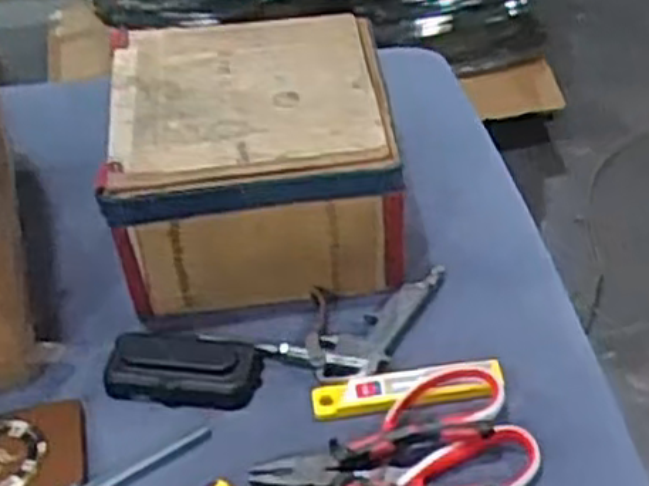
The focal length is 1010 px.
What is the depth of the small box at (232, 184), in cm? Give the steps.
Endpoints: (95, 184), (405, 184)
Actual size ≈ 25.0 cm
Apparent size = 405 - 95 = 310 px
Distance = focal length * actual size / apparent size = 1010 * 25.0 / 310 = 81.5 cm
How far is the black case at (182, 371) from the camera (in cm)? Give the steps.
Endpoints: (105, 368), (261, 379)
Actual size ≈ 11.2 cm
Apparent size = sqrt((261 - 105)^2 + (379 - 368)^2) = 156 px
Distance = focal length * actual size / apparent size = 1010 * 11.2 / 156 = 72.5 cm
